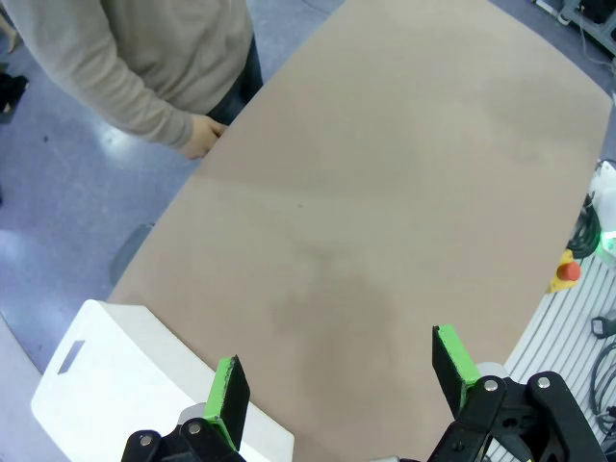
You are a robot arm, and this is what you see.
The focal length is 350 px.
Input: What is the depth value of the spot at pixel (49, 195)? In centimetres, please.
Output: 164.1
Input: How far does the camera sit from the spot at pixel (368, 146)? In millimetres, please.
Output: 543
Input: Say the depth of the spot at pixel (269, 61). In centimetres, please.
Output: 156.5
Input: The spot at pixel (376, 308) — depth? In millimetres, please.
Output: 510
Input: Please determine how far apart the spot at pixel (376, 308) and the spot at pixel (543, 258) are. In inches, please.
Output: 12.0
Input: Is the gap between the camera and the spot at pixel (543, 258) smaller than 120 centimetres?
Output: Yep
